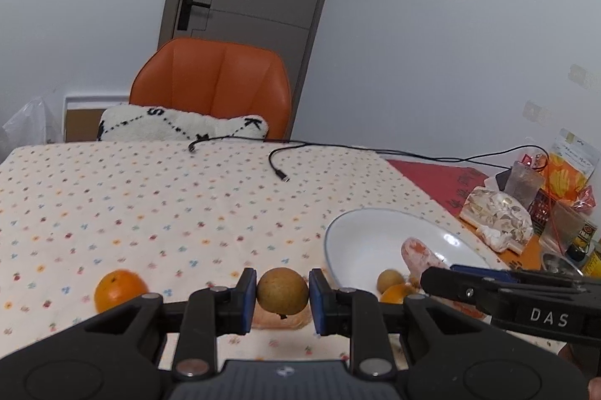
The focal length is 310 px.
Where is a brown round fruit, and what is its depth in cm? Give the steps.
Position in the image: (281, 288)
Edge pixels: (282, 267), (282, 315)
Span in pixels = 315 - 267 = 48 px
True span: about 2.2 cm
Depth = focal length * true span / span in pixels = 310 * 2.2 / 48 = 14.2 cm
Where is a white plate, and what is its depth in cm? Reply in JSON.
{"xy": [363, 240], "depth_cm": 32.9}
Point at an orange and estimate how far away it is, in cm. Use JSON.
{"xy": [118, 286], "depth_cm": 18.4}
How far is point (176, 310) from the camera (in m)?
0.10
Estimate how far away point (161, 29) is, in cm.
133.6
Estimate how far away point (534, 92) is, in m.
0.67
